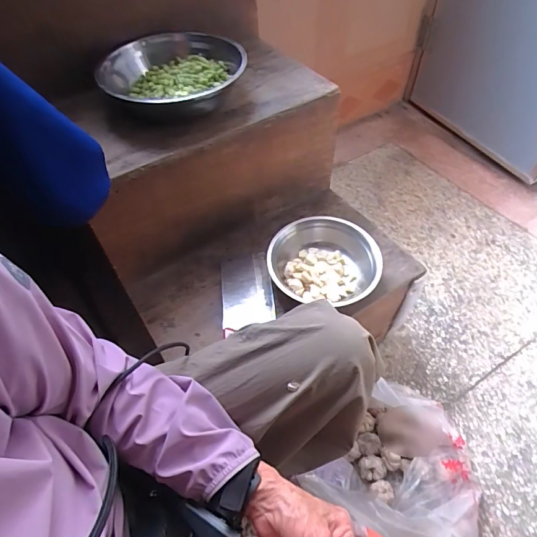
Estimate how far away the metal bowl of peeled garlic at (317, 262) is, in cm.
72.2
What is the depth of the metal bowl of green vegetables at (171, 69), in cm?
67.3
